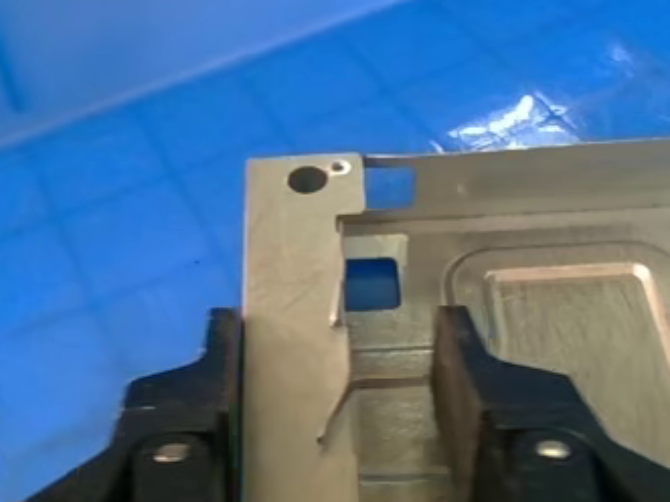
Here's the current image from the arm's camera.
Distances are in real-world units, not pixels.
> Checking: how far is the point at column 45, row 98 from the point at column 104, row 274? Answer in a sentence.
The point at column 45, row 98 and the point at column 104, row 274 sit about 8.0 cm from each other.
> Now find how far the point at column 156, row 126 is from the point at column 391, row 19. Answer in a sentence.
A string stretched from the point at column 391, row 19 to the point at column 156, row 126 would measure 10.1 cm.
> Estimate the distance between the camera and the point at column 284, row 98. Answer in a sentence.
In this image, the depth of the point at column 284, row 98 is roughly 31.8 cm.
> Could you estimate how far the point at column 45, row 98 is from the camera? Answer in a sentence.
The point at column 45, row 98 lies at roughly 30.7 cm from the camera.
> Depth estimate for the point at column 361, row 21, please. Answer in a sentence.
The depth of the point at column 361, row 21 is 34.6 cm.
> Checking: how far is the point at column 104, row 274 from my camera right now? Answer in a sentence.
The distance from the camera to the point at column 104, row 274 is 26.6 cm.
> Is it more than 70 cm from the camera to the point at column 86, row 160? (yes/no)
No.
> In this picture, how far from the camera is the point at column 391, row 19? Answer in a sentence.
The scene depth at the point at column 391, row 19 is 34.6 cm.
